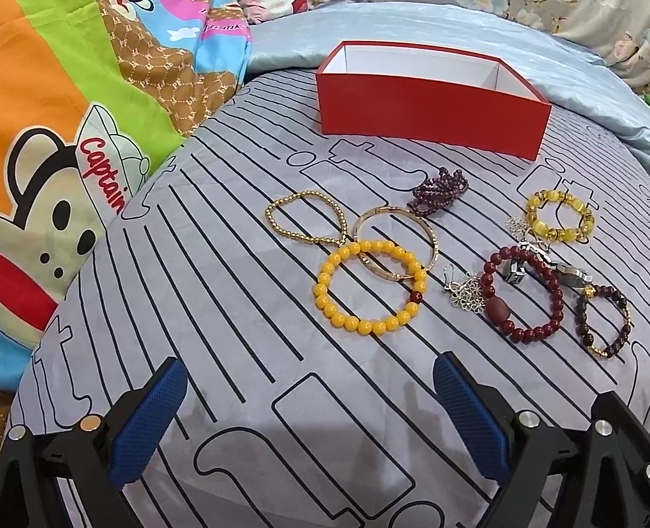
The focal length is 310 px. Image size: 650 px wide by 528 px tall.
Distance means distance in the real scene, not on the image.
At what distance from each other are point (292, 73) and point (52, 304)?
1.508 ft

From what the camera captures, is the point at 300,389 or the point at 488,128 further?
the point at 488,128

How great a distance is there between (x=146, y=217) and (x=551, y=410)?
32.4 centimetres

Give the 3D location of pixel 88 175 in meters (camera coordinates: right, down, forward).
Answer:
(-0.212, -0.082, 0.209)

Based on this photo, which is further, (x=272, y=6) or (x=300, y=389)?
(x=272, y=6)

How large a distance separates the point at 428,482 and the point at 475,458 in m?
0.054

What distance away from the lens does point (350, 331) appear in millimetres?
161

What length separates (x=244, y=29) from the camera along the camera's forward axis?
48.2 centimetres

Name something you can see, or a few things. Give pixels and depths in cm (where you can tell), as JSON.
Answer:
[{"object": "cartoon monkey blanket", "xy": [7, 168]}, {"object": "silver flower charm", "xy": [467, 292], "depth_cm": 16.8}, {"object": "thin gold bangle", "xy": [434, 245]}, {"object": "open red box", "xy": [432, 98], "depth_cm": 23.2}, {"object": "yellow bead bracelet", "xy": [372, 288]}, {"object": "gold bead chain", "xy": [304, 223]}]

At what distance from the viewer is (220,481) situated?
4.43 inches

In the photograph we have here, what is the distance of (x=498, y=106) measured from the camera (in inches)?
8.59

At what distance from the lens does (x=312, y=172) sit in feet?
0.807

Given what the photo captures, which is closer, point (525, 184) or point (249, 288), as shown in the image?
point (249, 288)

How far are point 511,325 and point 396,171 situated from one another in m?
0.152

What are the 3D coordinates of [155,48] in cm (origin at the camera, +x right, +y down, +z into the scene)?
(-26.1, -34.2, 34.0)

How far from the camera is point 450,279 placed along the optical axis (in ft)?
0.580

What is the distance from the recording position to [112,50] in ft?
0.803

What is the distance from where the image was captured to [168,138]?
1.053 ft
